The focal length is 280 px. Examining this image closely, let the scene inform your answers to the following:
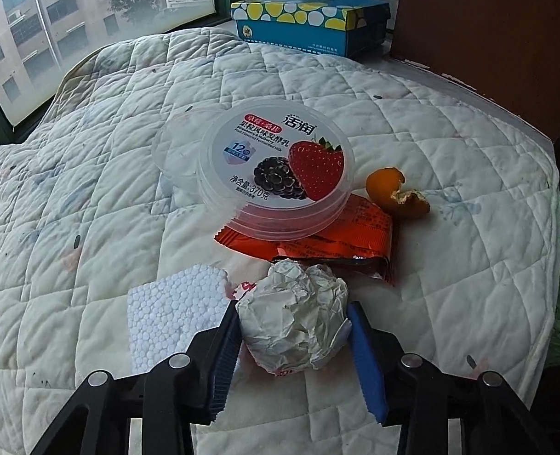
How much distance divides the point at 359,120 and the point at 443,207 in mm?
121

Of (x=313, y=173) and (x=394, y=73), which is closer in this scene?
(x=313, y=173)

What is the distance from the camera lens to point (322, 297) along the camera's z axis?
0.115 metres

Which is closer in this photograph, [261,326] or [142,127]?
[261,326]

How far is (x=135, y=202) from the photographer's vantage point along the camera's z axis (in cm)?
21.4

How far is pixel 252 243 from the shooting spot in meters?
0.150

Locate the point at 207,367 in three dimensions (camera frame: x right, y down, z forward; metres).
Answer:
(-0.023, 0.042, 0.077)

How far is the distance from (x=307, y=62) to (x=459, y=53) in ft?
0.746

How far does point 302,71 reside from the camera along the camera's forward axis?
322 millimetres

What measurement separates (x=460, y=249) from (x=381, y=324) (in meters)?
0.083

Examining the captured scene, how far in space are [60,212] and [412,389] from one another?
0.304m

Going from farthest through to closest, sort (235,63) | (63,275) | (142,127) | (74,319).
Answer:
(235,63), (142,127), (63,275), (74,319)

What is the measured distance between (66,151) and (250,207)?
308 millimetres

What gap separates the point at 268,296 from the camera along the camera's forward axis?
0.370 feet

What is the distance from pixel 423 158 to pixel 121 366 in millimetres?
281

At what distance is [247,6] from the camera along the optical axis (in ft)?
1.182

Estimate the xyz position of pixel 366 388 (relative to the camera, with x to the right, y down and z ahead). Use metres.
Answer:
(0.028, 0.053, 0.079)

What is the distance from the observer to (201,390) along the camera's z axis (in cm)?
6.8

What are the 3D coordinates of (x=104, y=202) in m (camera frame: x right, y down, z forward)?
(-0.157, -0.023, 0.218)

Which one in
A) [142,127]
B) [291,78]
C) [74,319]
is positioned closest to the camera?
[74,319]

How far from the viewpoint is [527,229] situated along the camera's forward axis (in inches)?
6.78

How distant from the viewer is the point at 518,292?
0.143 metres

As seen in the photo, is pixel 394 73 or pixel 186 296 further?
pixel 394 73
